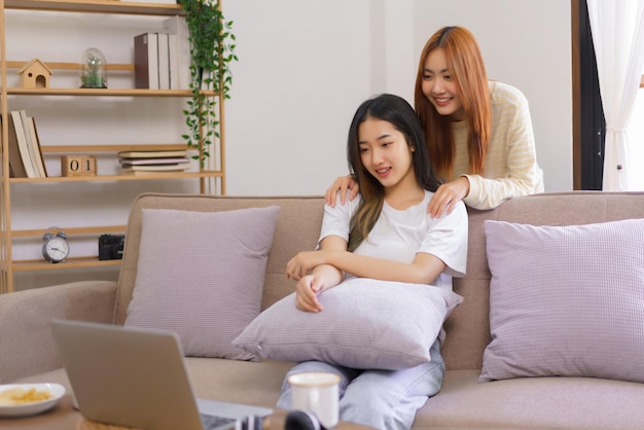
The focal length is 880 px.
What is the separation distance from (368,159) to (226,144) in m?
2.03

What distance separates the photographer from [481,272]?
2.31 meters

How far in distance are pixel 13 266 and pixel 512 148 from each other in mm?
2060

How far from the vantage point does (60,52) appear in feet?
12.8

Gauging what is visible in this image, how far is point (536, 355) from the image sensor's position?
79.7 inches

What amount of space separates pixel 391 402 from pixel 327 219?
682 millimetres

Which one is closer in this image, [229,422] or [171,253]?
[229,422]

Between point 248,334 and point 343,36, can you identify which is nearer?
point 248,334

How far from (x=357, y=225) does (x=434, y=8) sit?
7.09 ft

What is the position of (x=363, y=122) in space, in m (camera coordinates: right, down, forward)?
(0.11, -0.25, 2.35)

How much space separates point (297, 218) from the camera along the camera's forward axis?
2.52 meters

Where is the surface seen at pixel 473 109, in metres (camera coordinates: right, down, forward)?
(0.43, -0.30, 2.52)

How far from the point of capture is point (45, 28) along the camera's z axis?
12.7ft

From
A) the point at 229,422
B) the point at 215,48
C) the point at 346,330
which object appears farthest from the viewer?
the point at 215,48

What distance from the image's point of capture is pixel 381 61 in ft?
14.5

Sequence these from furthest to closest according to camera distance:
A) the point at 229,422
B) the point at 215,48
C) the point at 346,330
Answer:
the point at 215,48 > the point at 346,330 > the point at 229,422

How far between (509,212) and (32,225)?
2.32 meters

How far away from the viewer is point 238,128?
4277 mm

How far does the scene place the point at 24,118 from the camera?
3562mm

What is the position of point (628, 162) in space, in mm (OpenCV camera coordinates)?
(1120, -194, 3225)

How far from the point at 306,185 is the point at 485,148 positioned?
6.38ft

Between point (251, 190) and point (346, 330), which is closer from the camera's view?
point (346, 330)

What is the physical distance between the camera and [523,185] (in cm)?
247
